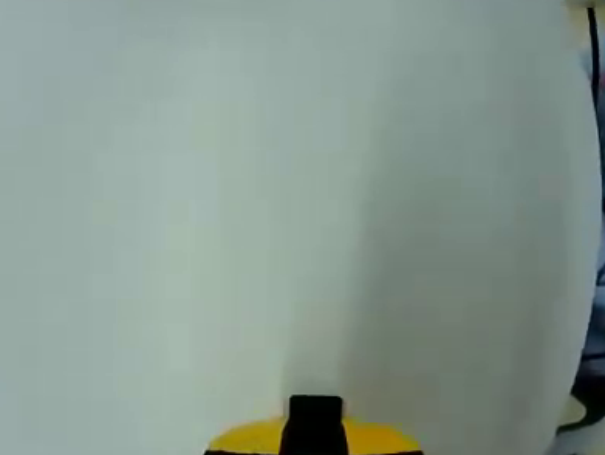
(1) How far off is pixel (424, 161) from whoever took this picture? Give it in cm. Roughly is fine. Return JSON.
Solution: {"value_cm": 12}
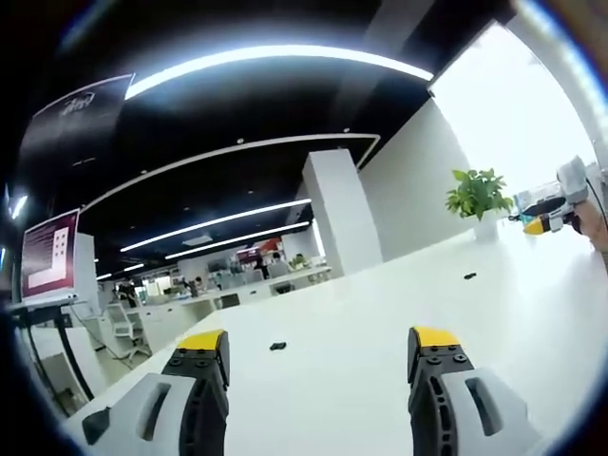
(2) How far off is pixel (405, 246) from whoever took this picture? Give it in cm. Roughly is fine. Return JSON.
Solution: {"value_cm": 299}
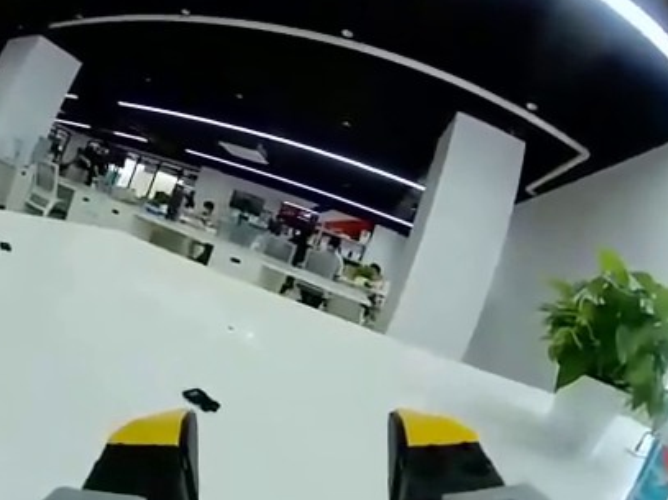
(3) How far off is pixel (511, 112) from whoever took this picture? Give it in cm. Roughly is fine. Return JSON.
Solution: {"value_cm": 232}
